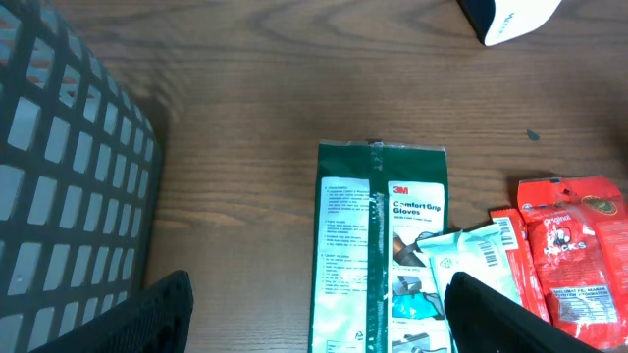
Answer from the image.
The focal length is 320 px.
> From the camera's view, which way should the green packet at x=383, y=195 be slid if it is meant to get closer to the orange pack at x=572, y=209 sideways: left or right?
Right.
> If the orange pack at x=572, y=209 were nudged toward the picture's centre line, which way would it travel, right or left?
Left.
